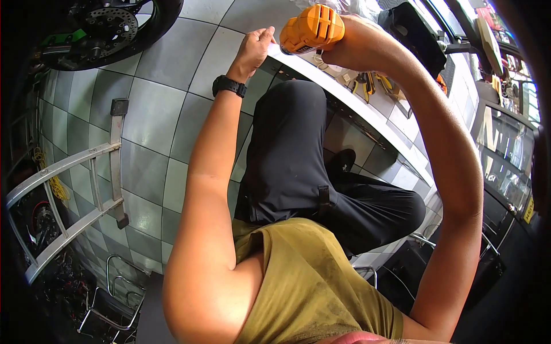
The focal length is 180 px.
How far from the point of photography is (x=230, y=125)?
331mm

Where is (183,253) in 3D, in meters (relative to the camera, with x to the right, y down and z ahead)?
(-0.108, 0.097, 0.169)

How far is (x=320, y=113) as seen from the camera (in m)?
0.352

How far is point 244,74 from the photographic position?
31.0cm

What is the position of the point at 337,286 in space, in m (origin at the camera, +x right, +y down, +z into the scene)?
(0.084, 0.160, 0.194)

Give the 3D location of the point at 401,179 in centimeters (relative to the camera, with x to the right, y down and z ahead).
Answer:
(82.4, 6.0, 95.5)

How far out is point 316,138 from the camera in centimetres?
36.5

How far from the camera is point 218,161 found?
0.319 m

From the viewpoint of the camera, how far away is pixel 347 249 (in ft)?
1.479

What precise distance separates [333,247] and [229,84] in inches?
15.19

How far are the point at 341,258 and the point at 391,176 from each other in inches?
34.55

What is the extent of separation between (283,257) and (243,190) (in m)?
0.232

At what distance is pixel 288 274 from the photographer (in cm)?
18.2

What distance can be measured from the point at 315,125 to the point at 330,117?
16.50 inches

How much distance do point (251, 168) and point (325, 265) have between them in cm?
24.9

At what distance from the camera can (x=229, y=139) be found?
33.7cm

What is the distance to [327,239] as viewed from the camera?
1.113 feet
